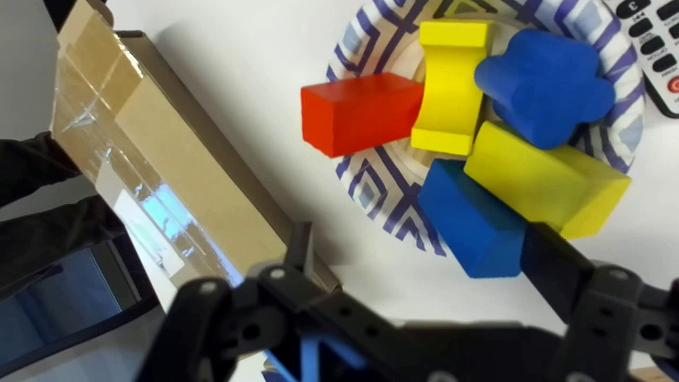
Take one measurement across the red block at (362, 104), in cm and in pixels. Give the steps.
Physical size ≈ 3.7 cm
Opposite edges: (358, 78), (369, 147)
Size in pixels = √((369 - 358)² + (147 - 78)²) = 70 px
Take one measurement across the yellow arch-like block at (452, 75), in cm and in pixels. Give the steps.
Physical size ≈ 6.0 cm
Opposite edges: (446, 152), (457, 20)
Size in pixels = √((457 - 446)² + (152 - 20)²) = 132 px
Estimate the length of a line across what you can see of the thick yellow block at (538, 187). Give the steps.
Physical size ≈ 3.2 cm
Opposite edges: (524, 217), (559, 147)
Size in pixels = √((559 - 524)² + (217 - 147)²) = 78 px
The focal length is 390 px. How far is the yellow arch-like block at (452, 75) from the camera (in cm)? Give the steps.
Distance = focal length · physical size / size in pixels = 390 · 6.0 / 132 = 17.7 cm
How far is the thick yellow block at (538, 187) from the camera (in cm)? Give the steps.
Distance = focal length · physical size / size in pixels = 390 · 3.2 / 78 = 16.0 cm
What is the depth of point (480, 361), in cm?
8.4
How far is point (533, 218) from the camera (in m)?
0.17
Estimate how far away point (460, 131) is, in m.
0.19
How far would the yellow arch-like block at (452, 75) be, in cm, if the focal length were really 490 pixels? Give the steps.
Distance = focal length · physical size / size in pixels = 490 · 6.0 / 132 = 22.3 cm
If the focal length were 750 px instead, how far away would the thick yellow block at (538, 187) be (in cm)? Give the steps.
Distance = focal length · physical size / size in pixels = 750 · 3.2 / 78 = 30.8 cm
